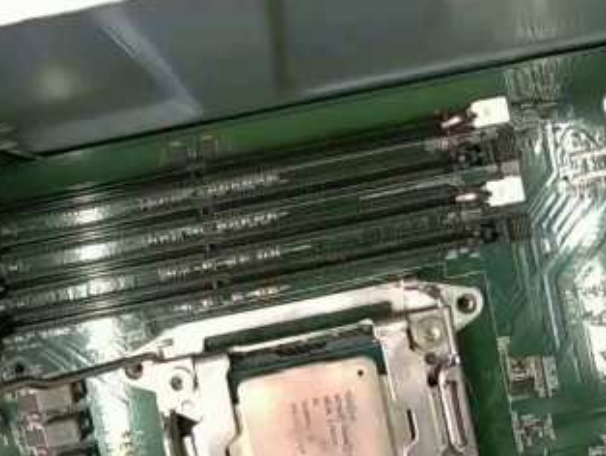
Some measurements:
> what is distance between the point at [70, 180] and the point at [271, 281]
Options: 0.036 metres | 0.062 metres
0.062 metres
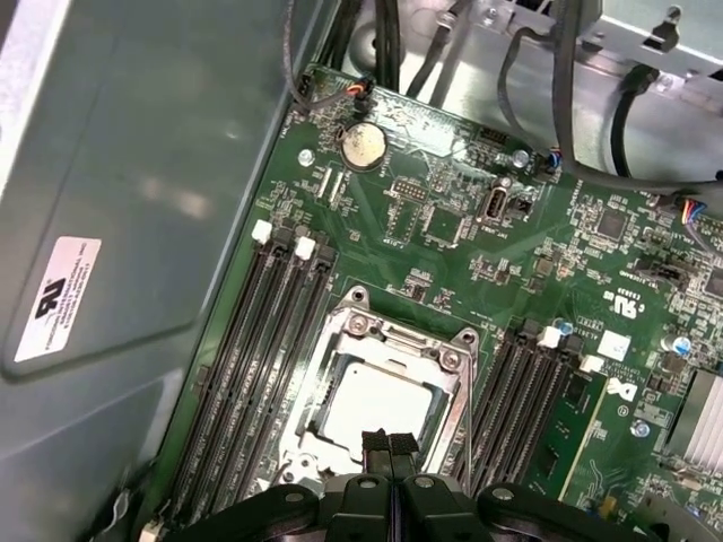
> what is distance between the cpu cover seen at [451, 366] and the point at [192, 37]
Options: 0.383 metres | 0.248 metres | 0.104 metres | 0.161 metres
0.161 metres
